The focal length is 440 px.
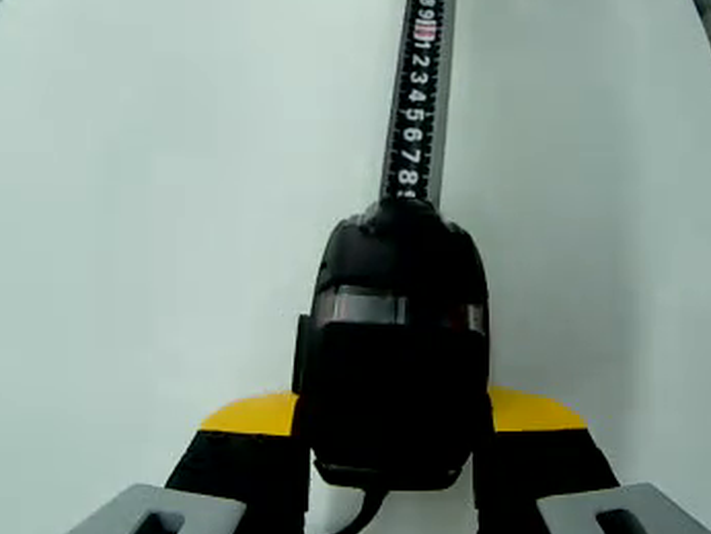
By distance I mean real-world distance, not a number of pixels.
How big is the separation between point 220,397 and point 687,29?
37.4cm

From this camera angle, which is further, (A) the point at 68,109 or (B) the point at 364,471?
(A) the point at 68,109

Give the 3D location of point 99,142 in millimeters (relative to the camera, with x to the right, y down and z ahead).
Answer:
(-142, -60, 201)

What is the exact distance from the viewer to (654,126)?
196 mm

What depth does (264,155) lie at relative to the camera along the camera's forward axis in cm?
19.7

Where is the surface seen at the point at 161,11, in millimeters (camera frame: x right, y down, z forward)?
(-128, -152, 218)

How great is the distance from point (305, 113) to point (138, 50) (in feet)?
0.391

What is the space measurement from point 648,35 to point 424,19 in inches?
6.31

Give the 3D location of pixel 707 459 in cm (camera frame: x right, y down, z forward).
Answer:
(18.5, 11.9, 16.3)

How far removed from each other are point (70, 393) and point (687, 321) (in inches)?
12.35

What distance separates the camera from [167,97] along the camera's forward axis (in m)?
0.204

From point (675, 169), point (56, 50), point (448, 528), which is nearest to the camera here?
point (448, 528)

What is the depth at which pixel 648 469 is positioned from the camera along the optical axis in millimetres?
165

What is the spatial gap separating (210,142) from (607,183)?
20.1 cm

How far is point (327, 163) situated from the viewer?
19.5 cm

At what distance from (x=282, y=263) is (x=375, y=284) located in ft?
0.323

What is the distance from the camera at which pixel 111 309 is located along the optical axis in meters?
0.184

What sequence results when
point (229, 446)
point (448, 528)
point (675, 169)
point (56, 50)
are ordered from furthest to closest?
point (56, 50) → point (675, 169) → point (448, 528) → point (229, 446)

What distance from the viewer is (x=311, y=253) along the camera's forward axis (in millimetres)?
188

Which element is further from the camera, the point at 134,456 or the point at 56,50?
the point at 56,50

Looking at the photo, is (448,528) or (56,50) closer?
(448,528)

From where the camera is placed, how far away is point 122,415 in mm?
175

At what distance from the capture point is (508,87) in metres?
0.202
